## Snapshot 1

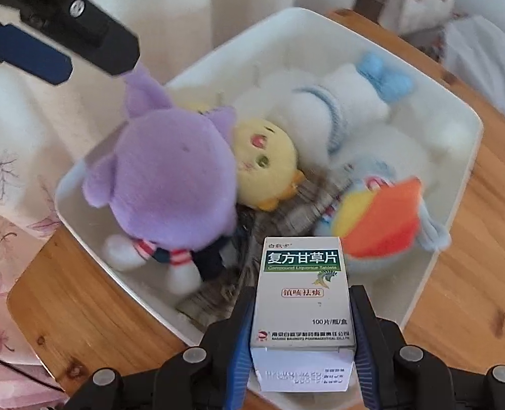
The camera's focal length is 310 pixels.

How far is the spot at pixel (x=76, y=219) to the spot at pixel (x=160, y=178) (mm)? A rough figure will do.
82 millimeters.

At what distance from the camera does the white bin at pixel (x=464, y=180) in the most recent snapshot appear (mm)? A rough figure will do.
208 millimeters.

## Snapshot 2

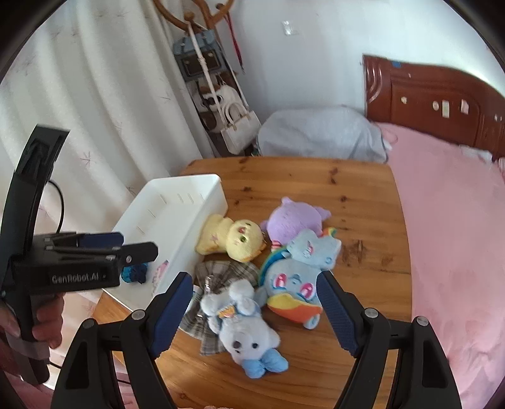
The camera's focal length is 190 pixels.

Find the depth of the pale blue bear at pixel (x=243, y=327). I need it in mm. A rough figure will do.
216 millimeters.

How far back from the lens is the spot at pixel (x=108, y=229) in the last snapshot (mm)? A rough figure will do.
470 millimeters.

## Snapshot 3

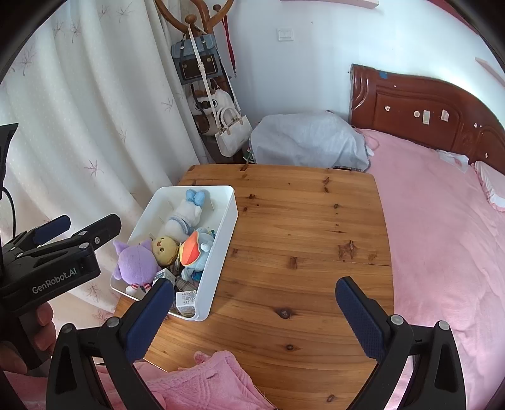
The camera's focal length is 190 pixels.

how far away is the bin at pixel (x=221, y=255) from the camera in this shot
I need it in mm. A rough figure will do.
409 millimeters.

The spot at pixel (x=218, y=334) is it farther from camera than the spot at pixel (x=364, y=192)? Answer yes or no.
No.

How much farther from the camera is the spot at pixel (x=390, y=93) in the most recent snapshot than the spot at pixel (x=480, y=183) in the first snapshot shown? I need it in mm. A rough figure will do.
346 millimeters.

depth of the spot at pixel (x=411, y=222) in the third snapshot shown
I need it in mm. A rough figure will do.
524 millimeters.

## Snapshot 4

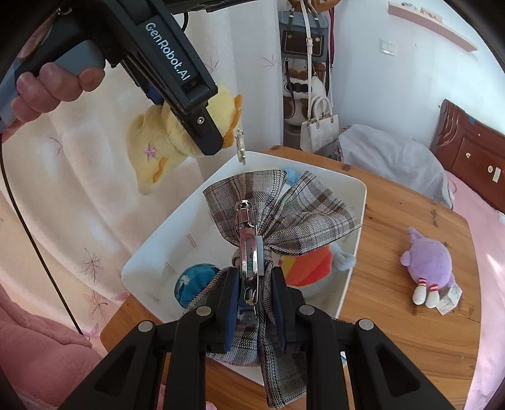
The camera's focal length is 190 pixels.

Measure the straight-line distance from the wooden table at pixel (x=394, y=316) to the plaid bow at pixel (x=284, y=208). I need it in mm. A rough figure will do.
250 millimeters.

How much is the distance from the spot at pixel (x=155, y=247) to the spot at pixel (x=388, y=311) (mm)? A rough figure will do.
348 millimeters.

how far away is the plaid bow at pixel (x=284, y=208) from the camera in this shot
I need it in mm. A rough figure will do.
135 millimeters.

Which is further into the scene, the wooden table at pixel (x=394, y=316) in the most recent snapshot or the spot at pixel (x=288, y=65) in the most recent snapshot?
The spot at pixel (x=288, y=65) in the most recent snapshot.

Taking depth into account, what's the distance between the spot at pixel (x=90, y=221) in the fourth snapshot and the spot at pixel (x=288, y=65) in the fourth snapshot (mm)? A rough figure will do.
855 millimeters.

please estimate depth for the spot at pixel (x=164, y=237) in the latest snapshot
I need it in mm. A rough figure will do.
249 millimeters.

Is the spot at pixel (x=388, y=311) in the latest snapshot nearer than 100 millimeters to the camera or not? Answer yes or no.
No.

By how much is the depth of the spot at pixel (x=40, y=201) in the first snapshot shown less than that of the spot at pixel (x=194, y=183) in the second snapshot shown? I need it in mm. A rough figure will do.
100 millimeters.

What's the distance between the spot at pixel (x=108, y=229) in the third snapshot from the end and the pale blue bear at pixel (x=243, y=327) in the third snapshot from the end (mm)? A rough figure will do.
512 millimeters.

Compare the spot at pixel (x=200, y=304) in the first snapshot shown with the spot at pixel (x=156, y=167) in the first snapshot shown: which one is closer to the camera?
The spot at pixel (x=156, y=167) in the first snapshot shown.

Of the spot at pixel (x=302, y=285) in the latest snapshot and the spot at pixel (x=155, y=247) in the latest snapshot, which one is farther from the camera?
The spot at pixel (x=155, y=247) in the latest snapshot.

